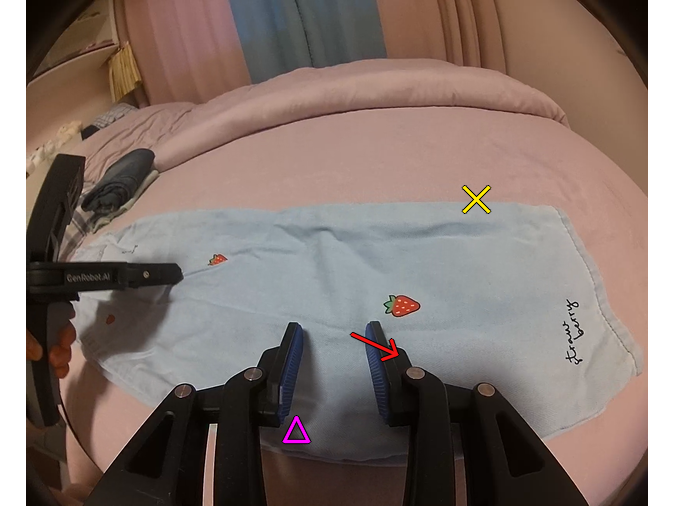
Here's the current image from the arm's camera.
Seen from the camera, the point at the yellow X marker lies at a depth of 18.0cm.
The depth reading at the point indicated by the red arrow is 9.1cm.
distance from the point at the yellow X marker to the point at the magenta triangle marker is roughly 21.5cm
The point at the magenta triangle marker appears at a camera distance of 9.7cm.
